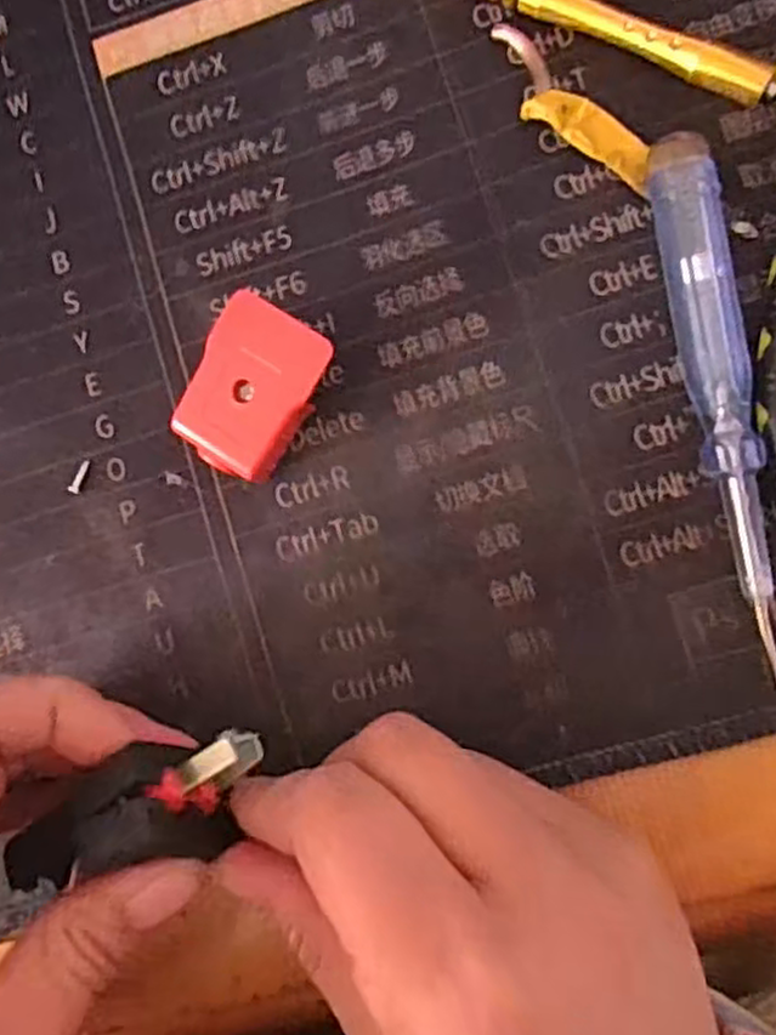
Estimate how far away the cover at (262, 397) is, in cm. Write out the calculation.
Endpoints: (290, 314), (207, 464)
Physical size ~ 4.2 cm
Apparent size = sqrt((290 - 207)**2 + (464 - 314)**2) = 171 px
Focal length ~ 870 px
Depth = focal length * physical size / apparent size = 870 * 4.2 / 171 = 21.4 cm
